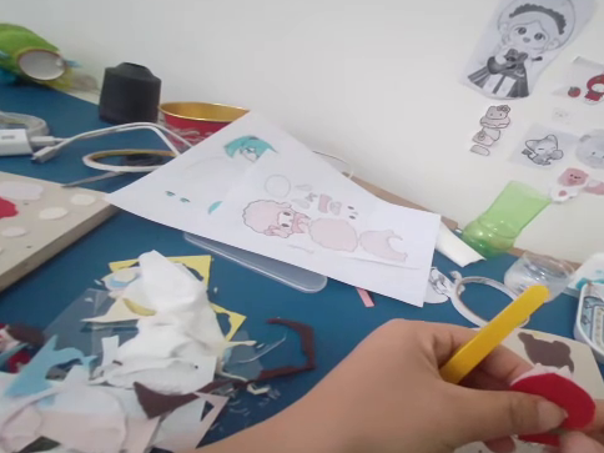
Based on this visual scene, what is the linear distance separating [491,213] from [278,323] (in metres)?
0.305

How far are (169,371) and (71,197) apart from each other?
0.719ft

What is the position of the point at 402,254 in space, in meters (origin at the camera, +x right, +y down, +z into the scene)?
(0.108, 0.040, 0.416)

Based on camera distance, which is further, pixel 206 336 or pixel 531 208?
pixel 531 208

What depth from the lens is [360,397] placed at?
153mm

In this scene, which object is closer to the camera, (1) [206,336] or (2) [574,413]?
(2) [574,413]

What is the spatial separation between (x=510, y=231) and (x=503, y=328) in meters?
0.338

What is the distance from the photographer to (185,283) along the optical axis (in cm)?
31.1

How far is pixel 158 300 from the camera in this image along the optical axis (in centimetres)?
30.4

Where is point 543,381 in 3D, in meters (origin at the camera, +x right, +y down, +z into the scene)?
(0.104, 0.090, 0.157)

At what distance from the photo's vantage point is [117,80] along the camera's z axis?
571 millimetres

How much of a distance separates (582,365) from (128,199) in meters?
0.443

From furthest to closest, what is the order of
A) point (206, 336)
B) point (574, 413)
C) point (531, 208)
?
point (531, 208) > point (206, 336) > point (574, 413)

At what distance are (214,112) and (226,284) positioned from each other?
1.077 ft

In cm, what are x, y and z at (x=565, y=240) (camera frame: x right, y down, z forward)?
(41.6, 3.2, 55.2)

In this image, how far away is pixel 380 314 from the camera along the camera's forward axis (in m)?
0.344

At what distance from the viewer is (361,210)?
1.588 feet

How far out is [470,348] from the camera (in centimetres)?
17.0

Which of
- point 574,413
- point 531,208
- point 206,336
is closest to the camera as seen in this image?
point 574,413

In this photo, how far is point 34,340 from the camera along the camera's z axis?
284mm

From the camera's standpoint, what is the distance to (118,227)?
384 mm

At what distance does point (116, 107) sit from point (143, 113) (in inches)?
1.14
